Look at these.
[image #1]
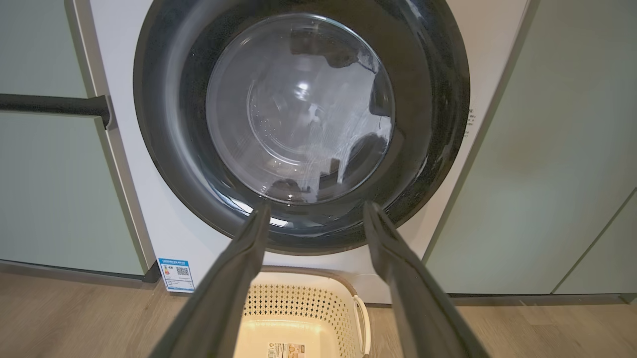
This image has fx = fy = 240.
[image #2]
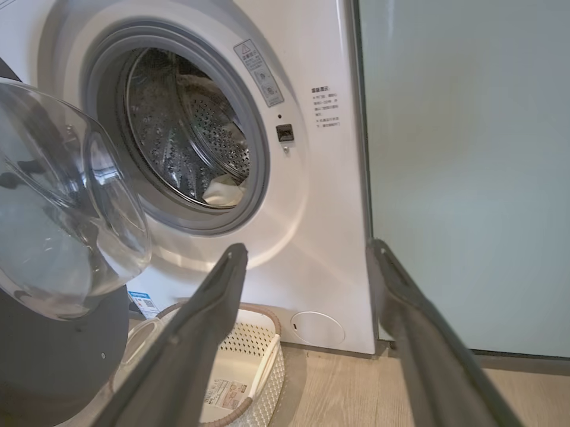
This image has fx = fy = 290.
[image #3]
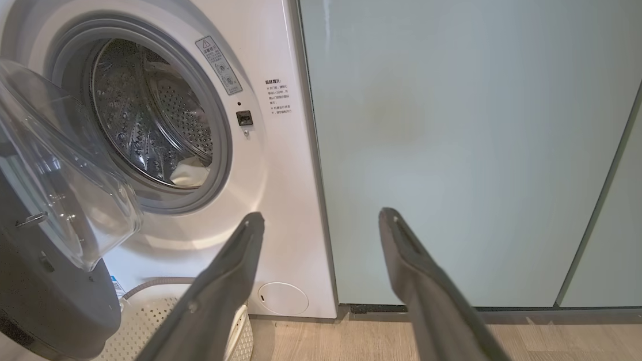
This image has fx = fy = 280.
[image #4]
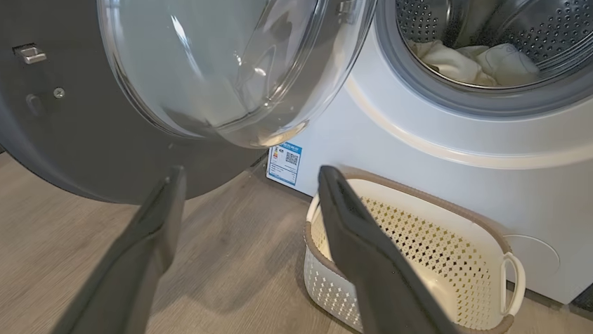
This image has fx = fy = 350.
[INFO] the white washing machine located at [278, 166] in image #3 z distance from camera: 43.4 centimetres
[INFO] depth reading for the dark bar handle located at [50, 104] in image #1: 37.1 centimetres
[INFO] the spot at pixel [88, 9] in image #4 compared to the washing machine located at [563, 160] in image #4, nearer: the spot at pixel [88, 9] in image #4
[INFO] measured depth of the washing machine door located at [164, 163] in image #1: 37.3 centimetres
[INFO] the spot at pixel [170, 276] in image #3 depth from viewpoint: 61.0 centimetres
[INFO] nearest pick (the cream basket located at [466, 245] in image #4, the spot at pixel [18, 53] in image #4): the spot at pixel [18, 53] in image #4
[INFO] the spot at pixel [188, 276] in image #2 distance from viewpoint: 61.0 centimetres
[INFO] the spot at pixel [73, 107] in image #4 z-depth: 21.8 centimetres
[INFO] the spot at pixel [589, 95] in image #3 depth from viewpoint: 33.4 centimetres
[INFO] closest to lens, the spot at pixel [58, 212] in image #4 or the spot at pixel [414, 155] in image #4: the spot at pixel [414, 155] in image #4
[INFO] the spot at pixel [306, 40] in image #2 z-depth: 30.4 centimetres
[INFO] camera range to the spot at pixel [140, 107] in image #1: 31.9 centimetres
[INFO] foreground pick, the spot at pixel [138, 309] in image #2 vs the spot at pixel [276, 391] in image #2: the spot at pixel [276, 391] in image #2
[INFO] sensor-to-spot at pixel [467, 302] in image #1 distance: 65.1 centimetres
